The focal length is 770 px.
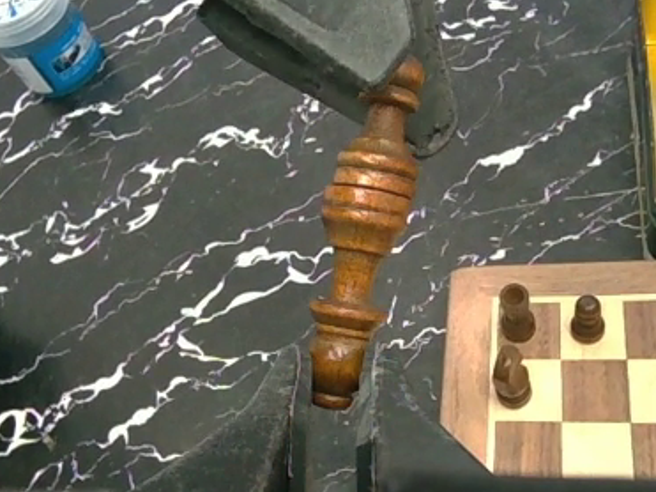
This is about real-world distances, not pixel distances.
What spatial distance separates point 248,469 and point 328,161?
1.364 ft

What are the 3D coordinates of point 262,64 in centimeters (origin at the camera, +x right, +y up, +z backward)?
(-1.6, 4.5, -19.5)

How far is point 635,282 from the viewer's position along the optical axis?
14.23 inches

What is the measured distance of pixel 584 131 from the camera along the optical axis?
452 mm

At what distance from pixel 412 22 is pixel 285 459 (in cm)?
8.2

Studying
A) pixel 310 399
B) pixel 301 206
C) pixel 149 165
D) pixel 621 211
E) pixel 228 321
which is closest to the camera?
pixel 310 399

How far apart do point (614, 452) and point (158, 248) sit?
299 mm

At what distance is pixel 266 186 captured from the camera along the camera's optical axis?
49.4cm

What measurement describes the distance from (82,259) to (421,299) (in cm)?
22.6

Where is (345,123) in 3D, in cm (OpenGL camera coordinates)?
(1.2, 8.0, -50.8)

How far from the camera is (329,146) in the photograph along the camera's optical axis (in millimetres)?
499

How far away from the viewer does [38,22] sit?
556 millimetres

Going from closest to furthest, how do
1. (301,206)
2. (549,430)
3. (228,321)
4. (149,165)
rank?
(549,430)
(228,321)
(301,206)
(149,165)

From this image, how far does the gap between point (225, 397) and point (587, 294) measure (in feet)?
0.650

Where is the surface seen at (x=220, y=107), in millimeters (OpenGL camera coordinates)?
(-75, 97, -548)

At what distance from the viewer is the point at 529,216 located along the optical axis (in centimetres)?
42.9

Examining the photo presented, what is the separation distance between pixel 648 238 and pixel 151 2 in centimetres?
44.8

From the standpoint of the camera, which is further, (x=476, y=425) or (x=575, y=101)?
(x=575, y=101)

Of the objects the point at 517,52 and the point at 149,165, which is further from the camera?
the point at 149,165

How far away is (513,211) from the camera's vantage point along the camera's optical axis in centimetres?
43.4

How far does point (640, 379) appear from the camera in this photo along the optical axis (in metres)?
0.335

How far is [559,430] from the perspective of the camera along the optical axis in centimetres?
33.3

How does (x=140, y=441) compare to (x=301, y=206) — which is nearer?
(x=140, y=441)
